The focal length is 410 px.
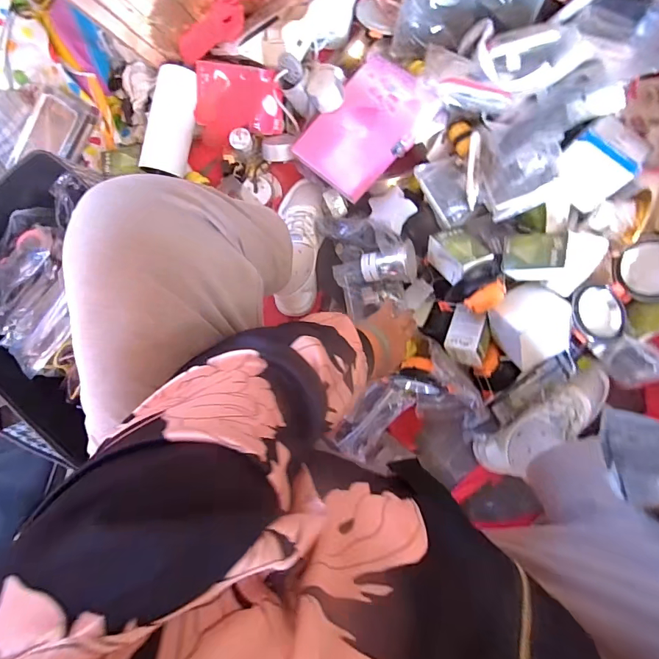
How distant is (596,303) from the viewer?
2.219ft

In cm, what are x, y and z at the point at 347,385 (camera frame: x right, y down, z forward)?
(1.3, 4.8, 39.7)

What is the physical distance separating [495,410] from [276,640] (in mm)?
619

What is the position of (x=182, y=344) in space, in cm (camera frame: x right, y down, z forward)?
(-12.9, 1.0, 34.8)

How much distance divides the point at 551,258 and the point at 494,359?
18.9 centimetres

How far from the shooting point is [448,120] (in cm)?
64.6

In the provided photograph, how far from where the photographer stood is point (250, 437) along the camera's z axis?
22.1 cm

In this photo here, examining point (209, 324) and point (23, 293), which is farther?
point (23, 293)

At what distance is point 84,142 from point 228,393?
708mm

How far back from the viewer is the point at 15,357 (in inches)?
25.04

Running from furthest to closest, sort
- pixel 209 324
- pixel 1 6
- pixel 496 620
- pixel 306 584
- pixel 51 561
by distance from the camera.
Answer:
pixel 1 6 → pixel 209 324 → pixel 496 620 → pixel 306 584 → pixel 51 561

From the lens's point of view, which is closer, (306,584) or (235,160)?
(306,584)

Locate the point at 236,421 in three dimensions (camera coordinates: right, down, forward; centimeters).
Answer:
(-5.3, 4.9, 23.0)

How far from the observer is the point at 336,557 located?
0.690 ft

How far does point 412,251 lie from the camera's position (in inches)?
25.73

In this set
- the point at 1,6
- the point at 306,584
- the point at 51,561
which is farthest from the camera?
the point at 1,6

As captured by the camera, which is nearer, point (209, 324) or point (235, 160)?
point (209, 324)

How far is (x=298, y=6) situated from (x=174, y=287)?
1.874ft

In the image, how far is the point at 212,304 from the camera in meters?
0.35

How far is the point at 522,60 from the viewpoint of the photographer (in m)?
0.59

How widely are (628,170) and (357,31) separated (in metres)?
0.46

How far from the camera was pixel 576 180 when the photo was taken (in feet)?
1.94

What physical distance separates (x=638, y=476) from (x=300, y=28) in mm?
695
